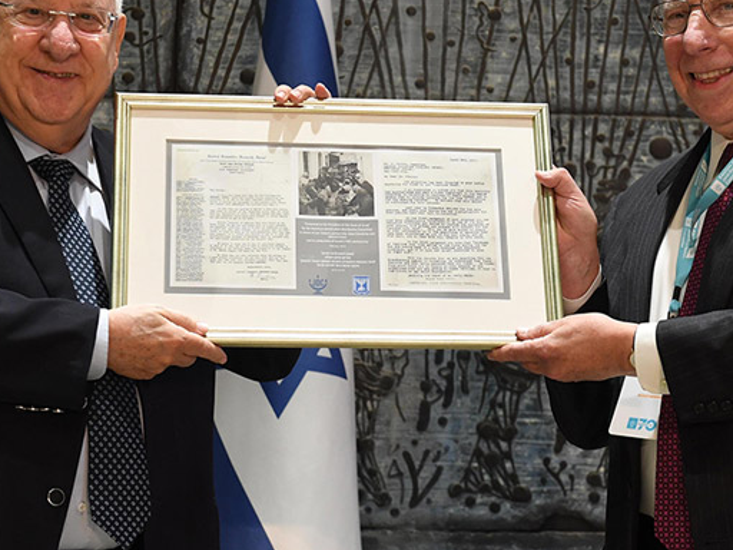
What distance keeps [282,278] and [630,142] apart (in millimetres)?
2034

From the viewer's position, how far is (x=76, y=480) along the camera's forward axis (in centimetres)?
217

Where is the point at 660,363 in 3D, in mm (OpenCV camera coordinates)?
(545, 163, 2191)

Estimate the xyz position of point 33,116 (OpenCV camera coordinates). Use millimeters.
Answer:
(-661, -314, 2334)

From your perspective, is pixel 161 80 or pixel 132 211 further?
pixel 161 80

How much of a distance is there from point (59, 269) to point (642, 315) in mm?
1182

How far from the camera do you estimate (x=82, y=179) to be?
243cm

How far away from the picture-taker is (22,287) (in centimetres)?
216

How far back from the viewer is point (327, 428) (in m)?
3.25

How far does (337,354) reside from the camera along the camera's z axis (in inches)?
131

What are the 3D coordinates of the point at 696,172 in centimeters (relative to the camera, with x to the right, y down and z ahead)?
(74, -23, 263)

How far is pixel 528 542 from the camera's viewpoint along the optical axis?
3806 millimetres

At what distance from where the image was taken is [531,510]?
3819 mm

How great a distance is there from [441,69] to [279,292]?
1.82 m

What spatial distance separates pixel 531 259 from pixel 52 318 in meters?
0.93

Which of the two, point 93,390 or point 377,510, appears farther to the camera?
point 377,510

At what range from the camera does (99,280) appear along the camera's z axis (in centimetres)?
230

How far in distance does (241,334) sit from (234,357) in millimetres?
382

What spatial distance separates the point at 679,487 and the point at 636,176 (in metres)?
1.84

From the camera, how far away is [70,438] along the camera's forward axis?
211 centimetres

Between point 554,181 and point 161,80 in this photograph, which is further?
point 161,80

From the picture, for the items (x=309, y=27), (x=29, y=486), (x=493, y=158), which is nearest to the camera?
(x=29, y=486)

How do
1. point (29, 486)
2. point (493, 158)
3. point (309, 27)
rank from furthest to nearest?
point (309, 27), point (493, 158), point (29, 486)
